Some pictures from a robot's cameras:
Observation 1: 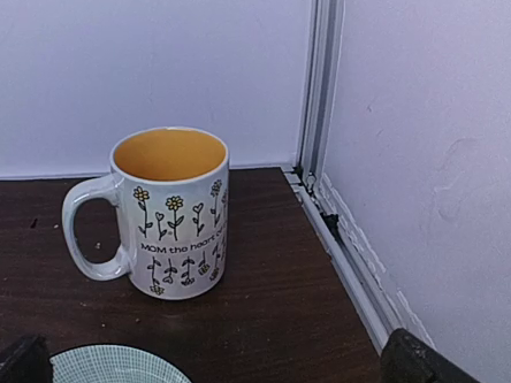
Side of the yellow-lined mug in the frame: left.
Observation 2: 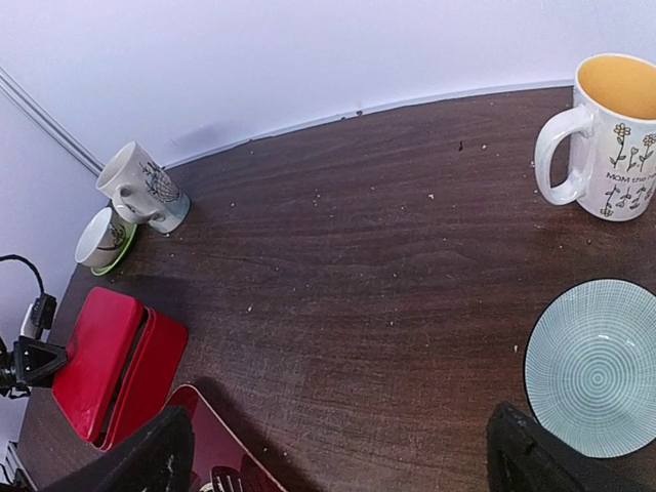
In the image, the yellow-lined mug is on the right.
